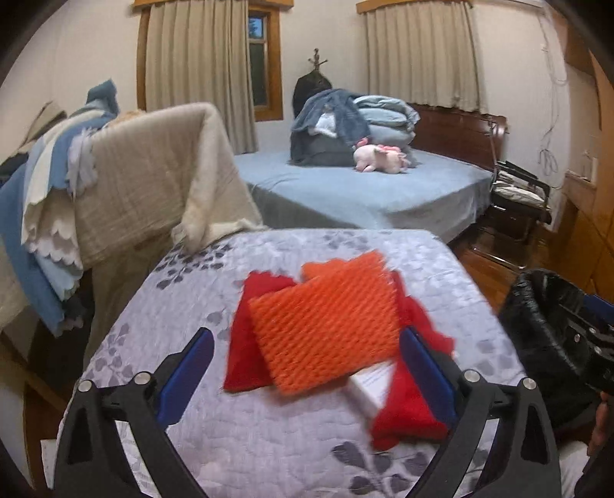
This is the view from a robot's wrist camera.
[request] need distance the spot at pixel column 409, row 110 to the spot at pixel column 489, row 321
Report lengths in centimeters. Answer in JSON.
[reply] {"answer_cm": 144.2}
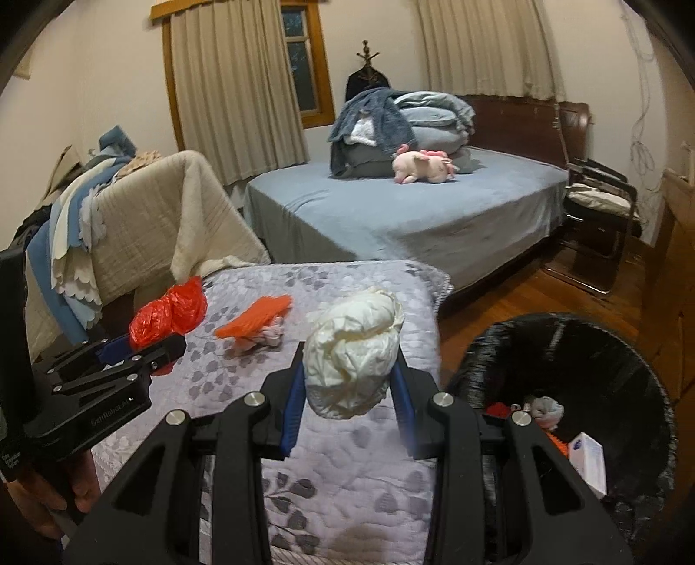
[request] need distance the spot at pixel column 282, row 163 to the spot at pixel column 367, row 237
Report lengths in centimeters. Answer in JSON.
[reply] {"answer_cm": 206.3}
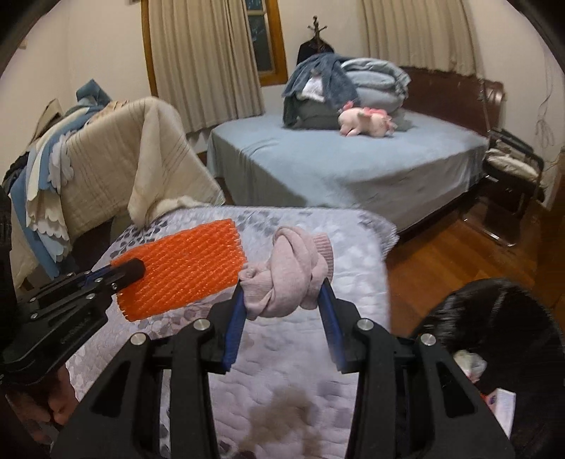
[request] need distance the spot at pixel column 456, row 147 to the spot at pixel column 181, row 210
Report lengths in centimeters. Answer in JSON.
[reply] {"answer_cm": 140.0}
